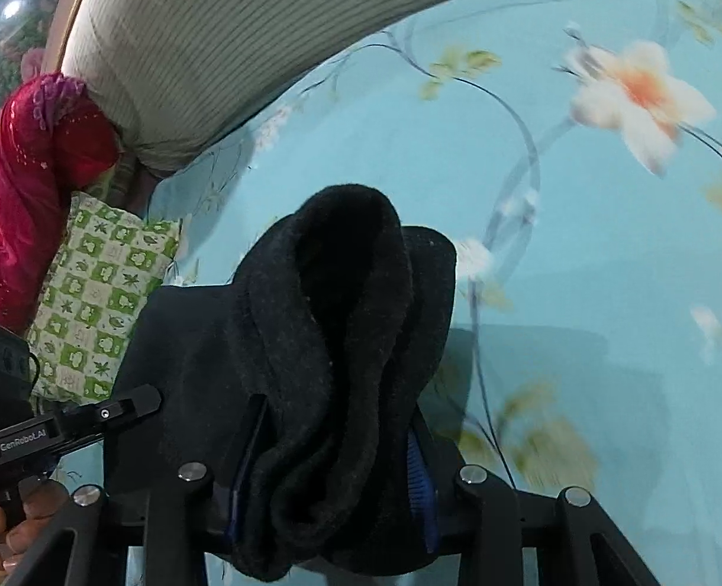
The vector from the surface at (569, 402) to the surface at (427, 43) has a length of 27.6 cm.
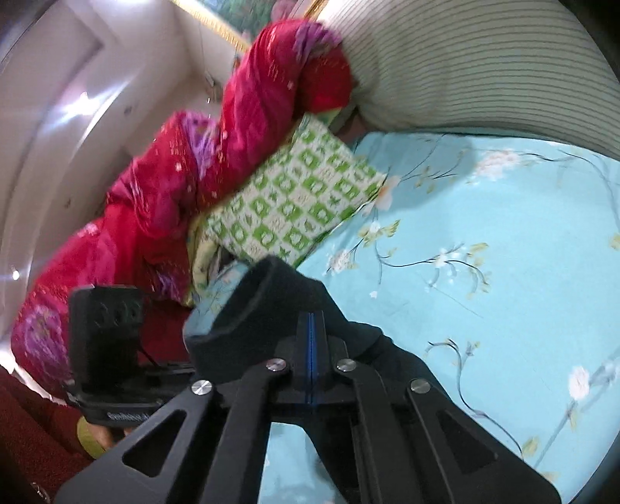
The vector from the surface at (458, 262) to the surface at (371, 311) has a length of 12.9 cm.
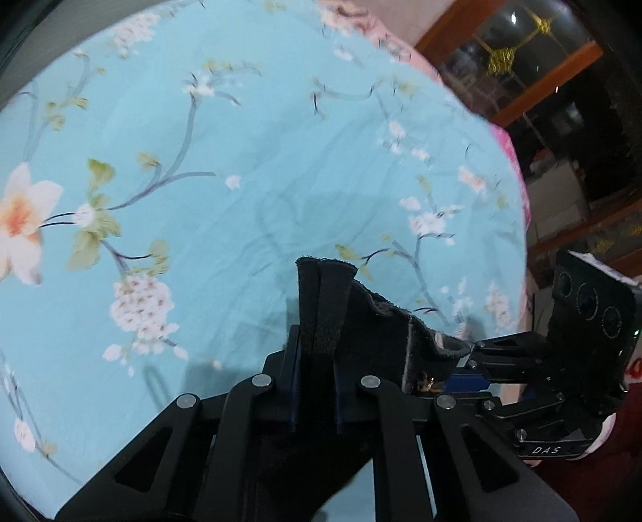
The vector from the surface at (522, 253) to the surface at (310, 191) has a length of 37.1 cm.
